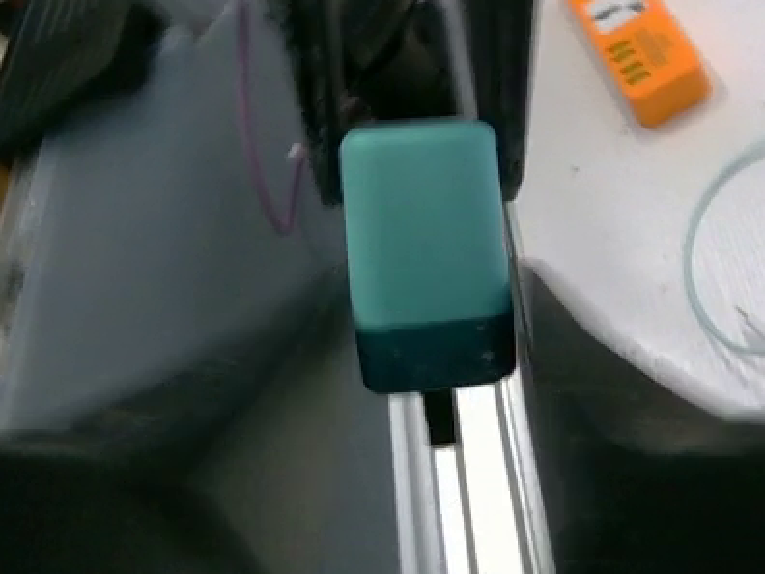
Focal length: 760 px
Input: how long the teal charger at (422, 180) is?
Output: 1.7 in.
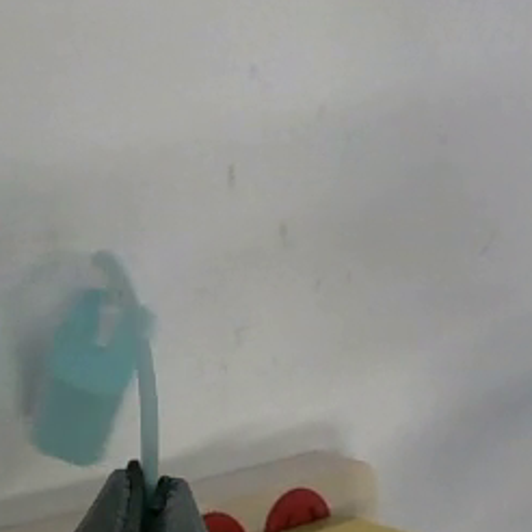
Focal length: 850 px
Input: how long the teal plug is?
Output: 2.6 in.
